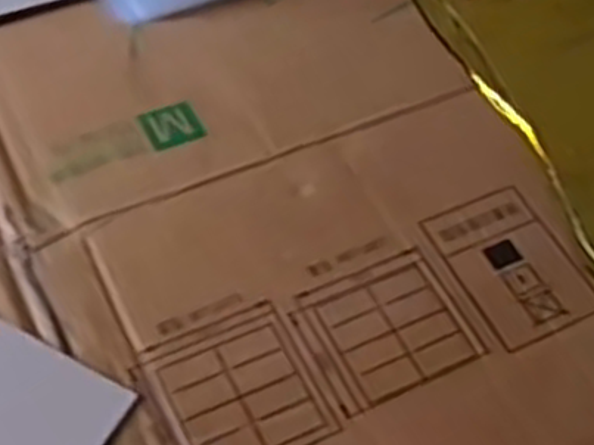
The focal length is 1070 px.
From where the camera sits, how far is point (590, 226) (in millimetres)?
637

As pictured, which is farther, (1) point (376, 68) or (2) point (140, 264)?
(1) point (376, 68)

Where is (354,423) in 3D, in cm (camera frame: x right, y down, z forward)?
(2.8, 10.0, 55.2)

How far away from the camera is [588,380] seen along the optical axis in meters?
0.583

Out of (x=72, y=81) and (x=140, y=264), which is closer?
(x=140, y=264)

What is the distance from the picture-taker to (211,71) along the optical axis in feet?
2.248

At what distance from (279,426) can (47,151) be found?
221 mm

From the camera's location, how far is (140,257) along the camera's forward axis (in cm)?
59.7

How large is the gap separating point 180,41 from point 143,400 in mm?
258

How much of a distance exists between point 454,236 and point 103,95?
0.236m

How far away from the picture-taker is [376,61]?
0.705m

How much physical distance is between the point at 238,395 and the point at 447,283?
136 millimetres

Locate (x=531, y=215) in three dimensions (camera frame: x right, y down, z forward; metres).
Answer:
(0.138, -0.005, 0.642)

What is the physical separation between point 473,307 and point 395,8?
9.47 inches

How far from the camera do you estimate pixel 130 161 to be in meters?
0.635

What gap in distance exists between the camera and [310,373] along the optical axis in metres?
0.566

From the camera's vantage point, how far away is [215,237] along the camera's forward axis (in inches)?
24.07

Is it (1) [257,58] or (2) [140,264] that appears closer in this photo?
(2) [140,264]

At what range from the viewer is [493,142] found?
0.676 meters

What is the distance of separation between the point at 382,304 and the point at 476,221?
83mm

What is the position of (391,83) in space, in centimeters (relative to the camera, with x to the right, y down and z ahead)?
(6.1, -9.1, 69.3)
